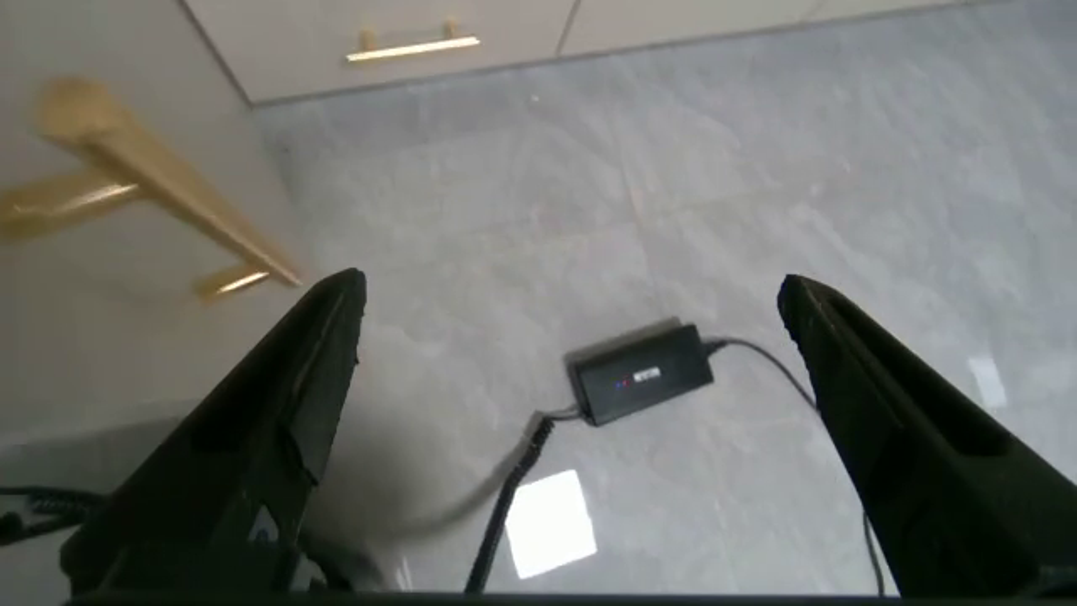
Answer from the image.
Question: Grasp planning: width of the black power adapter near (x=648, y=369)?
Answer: roughly 106 mm

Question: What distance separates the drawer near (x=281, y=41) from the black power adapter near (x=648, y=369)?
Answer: Roughly 641 mm.

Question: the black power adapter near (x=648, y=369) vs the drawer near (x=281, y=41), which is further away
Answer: The black power adapter is farther.

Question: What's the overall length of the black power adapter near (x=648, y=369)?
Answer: around 223 mm

